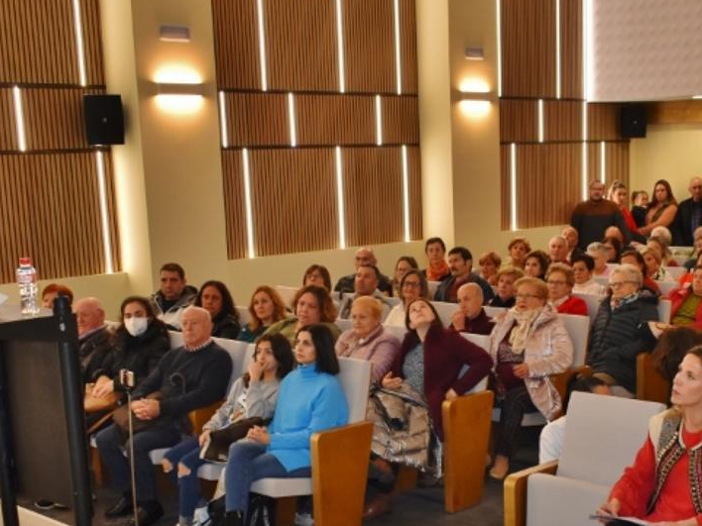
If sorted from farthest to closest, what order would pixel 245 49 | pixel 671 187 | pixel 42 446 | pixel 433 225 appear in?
pixel 671 187, pixel 433 225, pixel 245 49, pixel 42 446

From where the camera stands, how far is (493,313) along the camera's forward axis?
22.7 ft

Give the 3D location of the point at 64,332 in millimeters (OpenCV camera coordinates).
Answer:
(-786, 190, 2654)

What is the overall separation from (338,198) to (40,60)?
372 cm

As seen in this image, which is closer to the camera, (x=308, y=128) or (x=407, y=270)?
(x=407, y=270)

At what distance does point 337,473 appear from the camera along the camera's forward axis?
4.65 m

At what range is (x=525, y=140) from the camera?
514 inches

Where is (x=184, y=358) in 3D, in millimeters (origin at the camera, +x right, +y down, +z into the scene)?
(-953, 546, 5569)

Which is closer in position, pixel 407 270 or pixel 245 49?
pixel 407 270

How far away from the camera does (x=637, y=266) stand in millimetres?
6524

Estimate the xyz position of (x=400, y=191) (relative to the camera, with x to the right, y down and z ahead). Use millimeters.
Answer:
(581, -849, 11839)

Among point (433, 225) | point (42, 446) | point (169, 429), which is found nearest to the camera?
point (42, 446)

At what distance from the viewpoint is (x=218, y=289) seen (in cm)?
681

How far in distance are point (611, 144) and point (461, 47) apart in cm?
364

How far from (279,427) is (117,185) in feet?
16.6

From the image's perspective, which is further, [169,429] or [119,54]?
[119,54]

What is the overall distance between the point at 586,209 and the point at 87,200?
20.4ft

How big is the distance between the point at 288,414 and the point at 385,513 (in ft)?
3.20

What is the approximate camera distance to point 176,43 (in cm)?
910

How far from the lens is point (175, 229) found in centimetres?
919

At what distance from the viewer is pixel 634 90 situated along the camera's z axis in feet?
44.0

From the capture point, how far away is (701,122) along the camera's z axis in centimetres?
1397

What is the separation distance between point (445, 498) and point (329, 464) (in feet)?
3.43
